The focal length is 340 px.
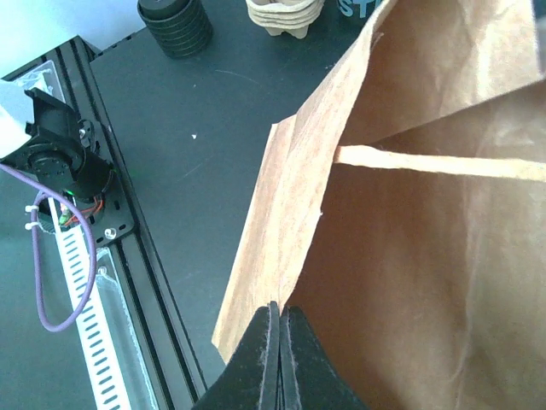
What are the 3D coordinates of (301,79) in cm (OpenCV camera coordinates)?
(4.6, -18.1, 47.4)

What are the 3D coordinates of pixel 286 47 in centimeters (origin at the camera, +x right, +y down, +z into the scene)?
(2.5, -23.8, 49.9)

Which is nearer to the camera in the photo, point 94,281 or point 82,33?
point 94,281

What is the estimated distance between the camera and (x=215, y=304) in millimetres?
395

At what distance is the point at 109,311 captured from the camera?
0.418 meters

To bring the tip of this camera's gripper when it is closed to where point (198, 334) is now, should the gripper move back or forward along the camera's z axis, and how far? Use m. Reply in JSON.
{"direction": "forward", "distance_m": 0.293}

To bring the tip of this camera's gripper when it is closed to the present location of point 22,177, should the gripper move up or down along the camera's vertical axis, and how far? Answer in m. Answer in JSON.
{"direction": "up", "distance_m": 0.065}

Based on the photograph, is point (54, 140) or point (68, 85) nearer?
point (54, 140)

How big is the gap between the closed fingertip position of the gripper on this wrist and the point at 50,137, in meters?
0.353

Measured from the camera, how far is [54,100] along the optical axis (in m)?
0.371

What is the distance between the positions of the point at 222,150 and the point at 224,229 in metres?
0.113

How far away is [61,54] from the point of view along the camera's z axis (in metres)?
0.595

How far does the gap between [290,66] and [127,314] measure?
15.85 inches

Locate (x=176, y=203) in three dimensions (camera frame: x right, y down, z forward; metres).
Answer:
(-0.126, -0.003, 0.451)

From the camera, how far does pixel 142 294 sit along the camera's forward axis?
16.54 inches

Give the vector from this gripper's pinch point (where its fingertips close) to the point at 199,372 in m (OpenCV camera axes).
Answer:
(-0.082, 0.155, 0.279)

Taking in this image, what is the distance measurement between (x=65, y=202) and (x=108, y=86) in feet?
0.801

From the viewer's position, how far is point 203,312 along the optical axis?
0.395 metres

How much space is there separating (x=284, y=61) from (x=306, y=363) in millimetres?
492

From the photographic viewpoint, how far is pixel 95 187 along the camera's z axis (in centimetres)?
44.3

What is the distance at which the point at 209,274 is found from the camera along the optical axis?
40.9cm

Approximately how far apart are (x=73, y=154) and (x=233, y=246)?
211mm

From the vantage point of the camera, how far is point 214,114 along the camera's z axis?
48.5cm

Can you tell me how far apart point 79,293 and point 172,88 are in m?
0.324

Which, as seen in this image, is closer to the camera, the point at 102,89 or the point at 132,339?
the point at 132,339
